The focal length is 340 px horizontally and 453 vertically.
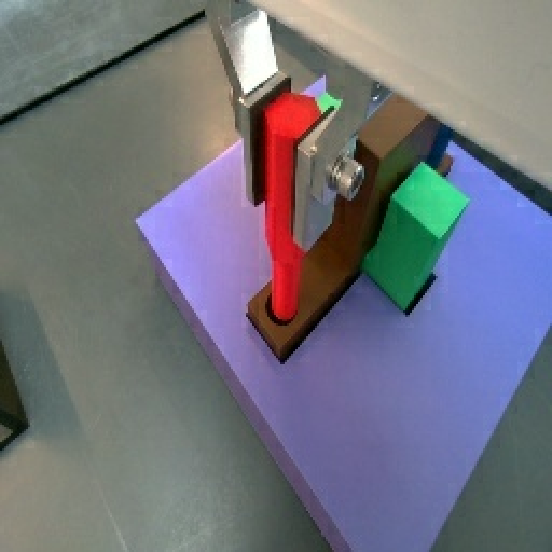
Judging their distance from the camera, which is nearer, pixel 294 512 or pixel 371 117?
pixel 371 117

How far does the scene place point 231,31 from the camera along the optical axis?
11.8cm

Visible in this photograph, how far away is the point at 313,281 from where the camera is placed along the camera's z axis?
210mm

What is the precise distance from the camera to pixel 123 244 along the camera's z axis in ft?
0.99

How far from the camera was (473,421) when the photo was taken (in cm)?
18.3

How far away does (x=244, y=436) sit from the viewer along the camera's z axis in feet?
0.77

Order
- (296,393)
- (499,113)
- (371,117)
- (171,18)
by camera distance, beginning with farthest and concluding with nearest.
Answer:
(171,18) > (296,393) > (371,117) > (499,113)

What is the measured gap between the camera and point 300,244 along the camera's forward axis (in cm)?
14.4

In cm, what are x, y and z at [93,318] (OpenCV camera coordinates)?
(-14.2, 2.6, 27.0)

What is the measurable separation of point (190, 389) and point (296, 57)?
1.093ft

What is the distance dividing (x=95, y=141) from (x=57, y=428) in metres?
0.23

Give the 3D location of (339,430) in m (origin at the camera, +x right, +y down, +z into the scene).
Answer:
(0.038, 0.063, 0.182)

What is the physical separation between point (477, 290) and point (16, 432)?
0.32 metres

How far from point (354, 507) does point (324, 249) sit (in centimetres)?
11.3

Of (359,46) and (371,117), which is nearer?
(359,46)

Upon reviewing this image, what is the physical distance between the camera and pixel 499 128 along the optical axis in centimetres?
6.0

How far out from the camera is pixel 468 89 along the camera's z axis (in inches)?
2.40

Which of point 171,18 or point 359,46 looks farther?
point 171,18

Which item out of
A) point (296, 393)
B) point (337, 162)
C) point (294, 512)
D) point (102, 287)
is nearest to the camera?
point (337, 162)

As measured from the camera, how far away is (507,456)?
0.23 meters

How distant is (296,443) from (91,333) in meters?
0.18

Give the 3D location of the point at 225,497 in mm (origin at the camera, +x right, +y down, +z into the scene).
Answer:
(-29, 108, 218)

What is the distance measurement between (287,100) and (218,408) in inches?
6.74
